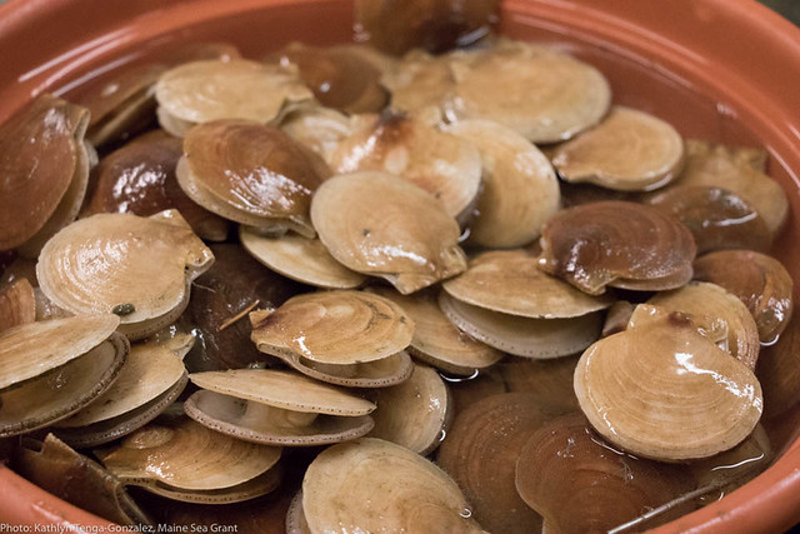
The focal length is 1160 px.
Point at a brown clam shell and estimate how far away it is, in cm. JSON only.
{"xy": [618, 248], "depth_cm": 71.2}
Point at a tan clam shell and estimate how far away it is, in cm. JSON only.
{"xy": [190, 462], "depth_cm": 62.3}
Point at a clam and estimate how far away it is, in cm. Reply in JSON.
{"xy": [276, 407], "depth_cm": 61.7}
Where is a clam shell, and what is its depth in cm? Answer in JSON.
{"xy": [668, 390], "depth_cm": 63.9}
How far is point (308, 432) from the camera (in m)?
0.628
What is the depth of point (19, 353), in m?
0.599
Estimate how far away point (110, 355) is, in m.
0.635
